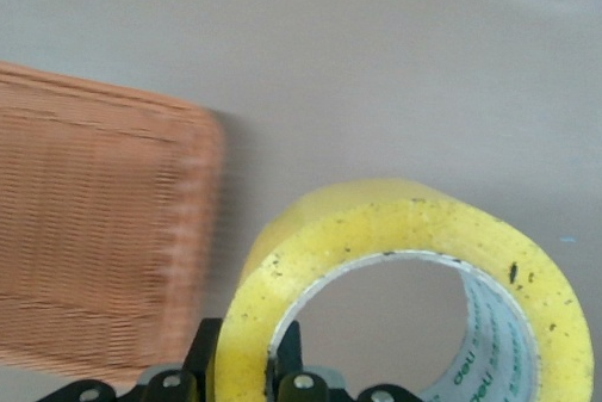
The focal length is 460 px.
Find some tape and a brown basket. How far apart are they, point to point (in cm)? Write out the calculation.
Tape: at (516, 385), depth ~ 13.9 cm
Brown basket: at (55, 196), depth ~ 42.8 cm
Gap across the image ~ 28.4 cm
Depth gap = 42.8 - 13.9 = 28.9 cm
Total distance = sqrt(gap across the image**2 + depth gap**2) = sqrt(28.4**2 + 28.9**2) = 40.5 cm
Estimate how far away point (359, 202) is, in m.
0.129
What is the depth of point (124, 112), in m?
0.382
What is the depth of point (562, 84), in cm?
43.5
